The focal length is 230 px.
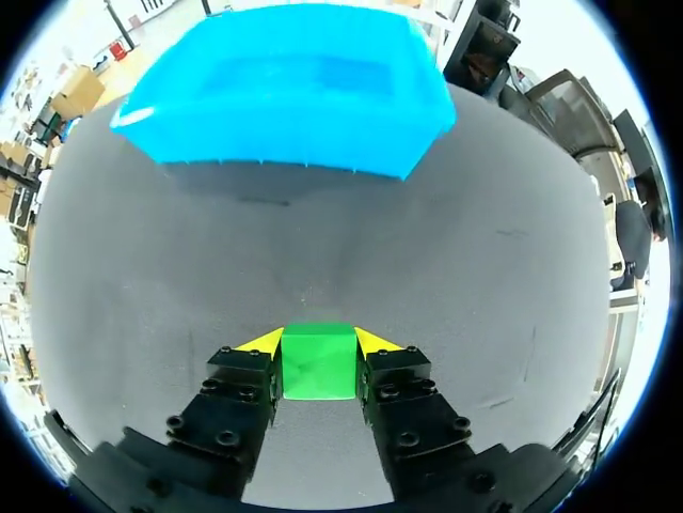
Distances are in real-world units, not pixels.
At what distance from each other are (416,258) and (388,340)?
0.056m

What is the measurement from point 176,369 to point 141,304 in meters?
0.058

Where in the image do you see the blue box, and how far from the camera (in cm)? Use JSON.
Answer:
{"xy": [289, 96], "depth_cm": 8.6}

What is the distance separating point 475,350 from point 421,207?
0.115m

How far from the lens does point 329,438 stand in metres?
0.117

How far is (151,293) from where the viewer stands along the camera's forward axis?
0.131 meters

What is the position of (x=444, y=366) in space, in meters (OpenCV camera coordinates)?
(0.081, 0.082, 0.128)

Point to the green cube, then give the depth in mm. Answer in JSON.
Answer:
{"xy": [317, 362], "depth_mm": 91}

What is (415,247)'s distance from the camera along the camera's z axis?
0.143 meters

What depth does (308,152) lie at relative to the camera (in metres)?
0.137

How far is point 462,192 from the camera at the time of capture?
15.2 cm

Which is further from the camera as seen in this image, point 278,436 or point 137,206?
point 137,206

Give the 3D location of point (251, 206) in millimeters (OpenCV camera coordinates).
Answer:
(-52, -29, 145)

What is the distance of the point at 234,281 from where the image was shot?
136 millimetres

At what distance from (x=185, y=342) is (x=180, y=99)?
0.731ft

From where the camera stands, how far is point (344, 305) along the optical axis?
0.135 metres

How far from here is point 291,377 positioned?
0.299 ft

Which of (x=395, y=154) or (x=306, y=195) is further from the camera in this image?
(x=306, y=195)
